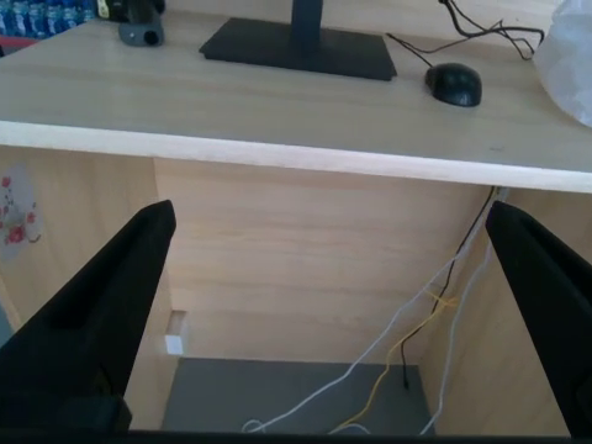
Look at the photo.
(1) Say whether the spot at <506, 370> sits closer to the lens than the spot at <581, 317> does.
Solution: No.
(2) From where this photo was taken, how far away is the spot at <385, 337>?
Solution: The distance between the camera and the spot at <385, 337> comes out to 1.072 m.
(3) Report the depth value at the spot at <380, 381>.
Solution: The camera is separated from the spot at <380, 381> by 1.091 m.
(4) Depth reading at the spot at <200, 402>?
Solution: The spot at <200, 402> lies at roughly 1.026 m from the camera.
